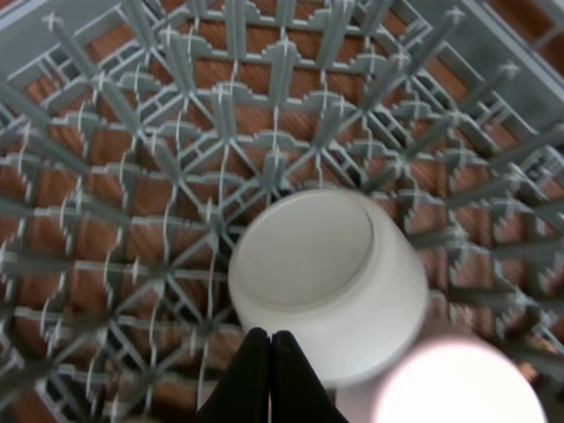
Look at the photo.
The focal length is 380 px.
Could you estimate how far the surface at (543, 244) is from the camera?
Options: 29 cm | 59 cm
29 cm

What is the direct line distance between the surface at (181, 40) and the surface at (46, 65)?
Options: 6 cm | 22 cm | 12 cm
12 cm

Any idea how far the surface at (154, 22) is from the surface at (227, 197)?
Options: 61 cm | 31 cm | 16 cm | 8 cm
16 cm

Along the viewing direction, how far away is the surface at (46, 65)?
Options: 62 cm | 30 cm
30 cm

Give the 3D distance separating the surface at (485, 158) and the surface at (235, 197).
Options: 21 cm | 10 cm | 5 cm
21 cm

Can you tell how far the surface at (154, 22) is from the camera?
Options: 31 cm | 16 cm
31 cm

